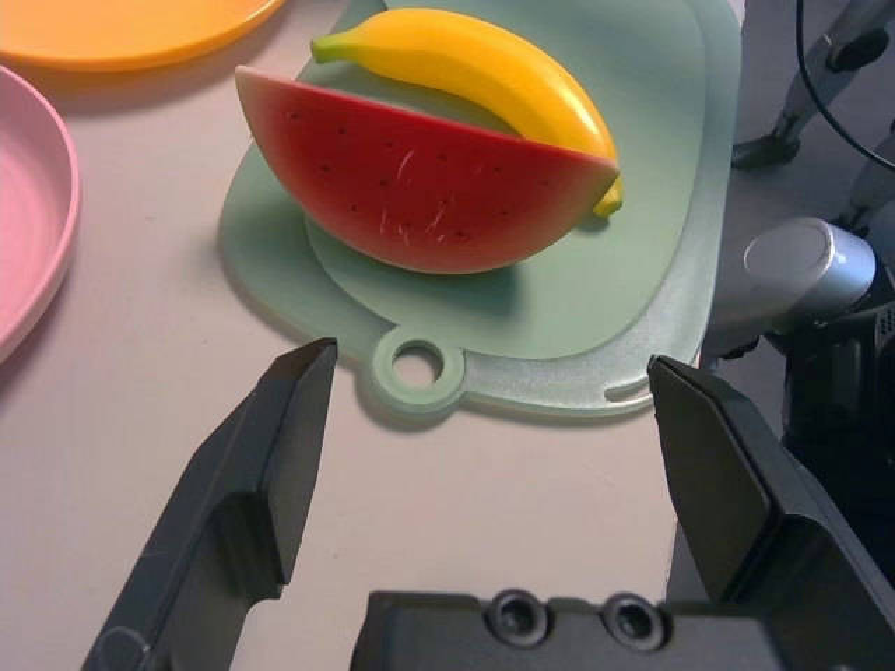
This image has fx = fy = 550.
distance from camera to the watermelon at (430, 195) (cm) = 17.8
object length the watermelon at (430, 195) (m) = 0.104
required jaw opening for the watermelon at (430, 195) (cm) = 5.2
